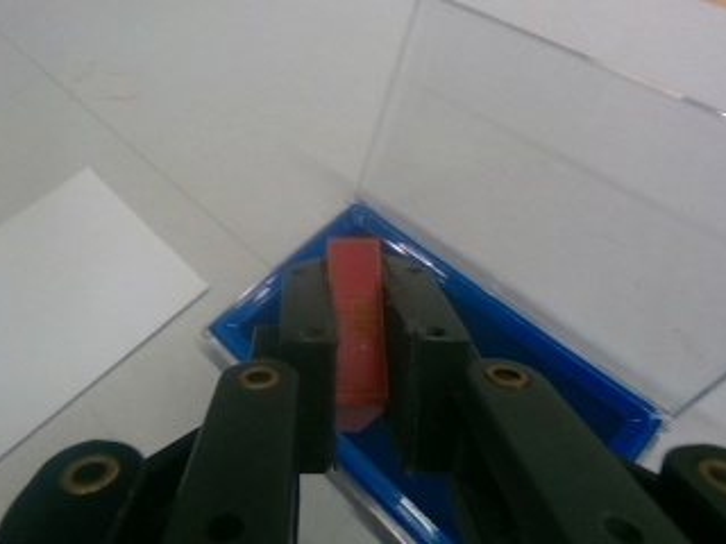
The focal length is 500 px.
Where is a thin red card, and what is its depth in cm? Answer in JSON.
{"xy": [357, 329], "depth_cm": 9.3}
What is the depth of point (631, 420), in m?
0.155
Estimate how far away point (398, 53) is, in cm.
29.0
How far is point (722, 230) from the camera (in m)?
0.207
